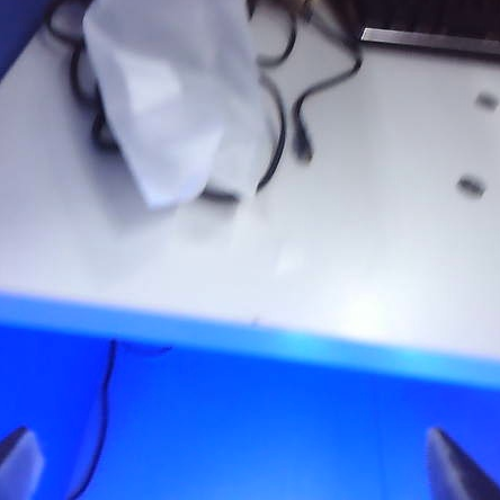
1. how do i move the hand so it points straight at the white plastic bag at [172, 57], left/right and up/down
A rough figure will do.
left by 6 cm, up by 2 cm
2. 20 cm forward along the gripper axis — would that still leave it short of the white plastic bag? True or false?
true
